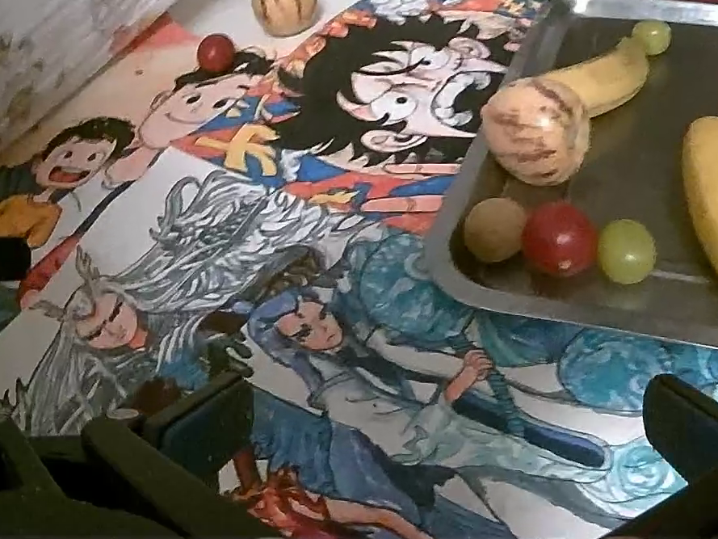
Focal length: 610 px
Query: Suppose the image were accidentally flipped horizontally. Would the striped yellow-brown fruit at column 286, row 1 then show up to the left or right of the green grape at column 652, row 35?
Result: Right
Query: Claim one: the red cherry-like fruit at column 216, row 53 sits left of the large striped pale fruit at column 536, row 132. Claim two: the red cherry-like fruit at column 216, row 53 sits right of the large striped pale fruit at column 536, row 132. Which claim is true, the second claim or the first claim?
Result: The first claim
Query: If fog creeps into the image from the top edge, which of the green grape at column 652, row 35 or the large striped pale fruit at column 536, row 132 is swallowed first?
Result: The green grape
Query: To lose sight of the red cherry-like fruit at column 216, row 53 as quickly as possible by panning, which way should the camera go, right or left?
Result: Right
